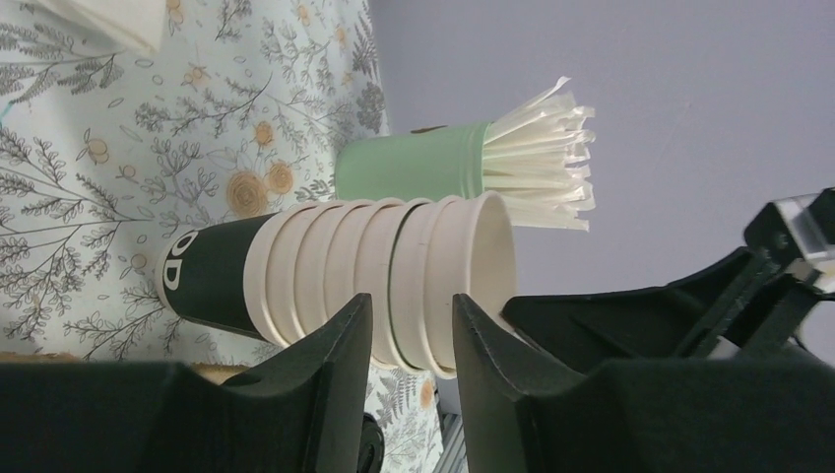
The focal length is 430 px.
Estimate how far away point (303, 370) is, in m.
0.078
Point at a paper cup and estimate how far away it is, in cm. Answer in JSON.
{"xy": [407, 285], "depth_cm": 17.4}
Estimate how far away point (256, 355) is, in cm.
33.9
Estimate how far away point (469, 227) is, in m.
0.172
